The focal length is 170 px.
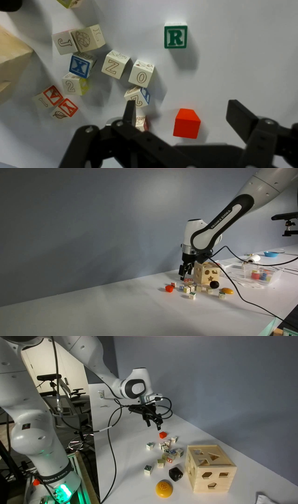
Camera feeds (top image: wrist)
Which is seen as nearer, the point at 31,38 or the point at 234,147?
the point at 234,147

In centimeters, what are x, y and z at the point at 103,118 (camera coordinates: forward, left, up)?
(34.6, 9.6, -6.8)

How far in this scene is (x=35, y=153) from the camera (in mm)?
422

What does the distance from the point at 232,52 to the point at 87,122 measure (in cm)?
30.1

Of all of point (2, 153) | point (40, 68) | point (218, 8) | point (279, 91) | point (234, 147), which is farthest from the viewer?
point (2, 153)

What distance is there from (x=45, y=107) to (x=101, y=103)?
98 millimetres

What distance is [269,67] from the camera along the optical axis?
0.844 feet

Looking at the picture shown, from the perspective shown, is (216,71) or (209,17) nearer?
(209,17)

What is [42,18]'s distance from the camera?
0.270 metres

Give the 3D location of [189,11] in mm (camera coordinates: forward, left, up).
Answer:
(237, -54, 102)

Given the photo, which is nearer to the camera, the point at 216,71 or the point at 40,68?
the point at 216,71

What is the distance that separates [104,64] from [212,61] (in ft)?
0.542

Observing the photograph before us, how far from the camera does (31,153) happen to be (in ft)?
1.393

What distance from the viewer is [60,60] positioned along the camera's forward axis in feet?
0.983

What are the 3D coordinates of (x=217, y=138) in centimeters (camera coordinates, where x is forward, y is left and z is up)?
(32.9, -13.0, -10.3)

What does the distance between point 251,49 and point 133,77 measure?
17.9 cm

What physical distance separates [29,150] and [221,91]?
18.20 inches

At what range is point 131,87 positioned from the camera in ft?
0.993

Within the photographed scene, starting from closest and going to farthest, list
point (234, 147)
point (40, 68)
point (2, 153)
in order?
point (234, 147), point (40, 68), point (2, 153)

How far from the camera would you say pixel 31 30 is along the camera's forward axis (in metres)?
0.282

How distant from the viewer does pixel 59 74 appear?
1.025ft

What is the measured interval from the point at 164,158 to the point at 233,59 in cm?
23.0

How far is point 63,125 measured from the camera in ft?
1.209
